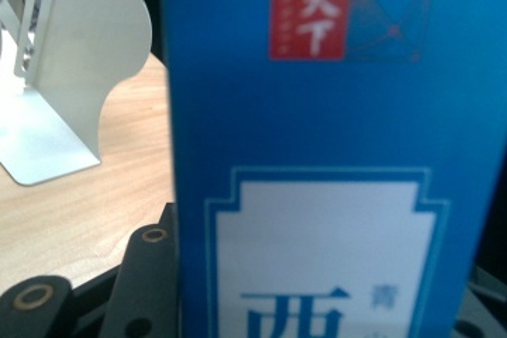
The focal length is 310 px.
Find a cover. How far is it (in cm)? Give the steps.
Location: (335, 175)
Endpoints: (175, 168), (499, 168)
Apparent size = 499 - 175 = 324 px
Actual size ≈ 5.0 cm
Distance from the camera = focal length * actual size / apparent size = 310 * 5.0 / 324 = 4.8 cm
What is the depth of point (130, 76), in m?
0.284
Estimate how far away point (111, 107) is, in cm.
41.7
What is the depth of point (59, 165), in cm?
30.1
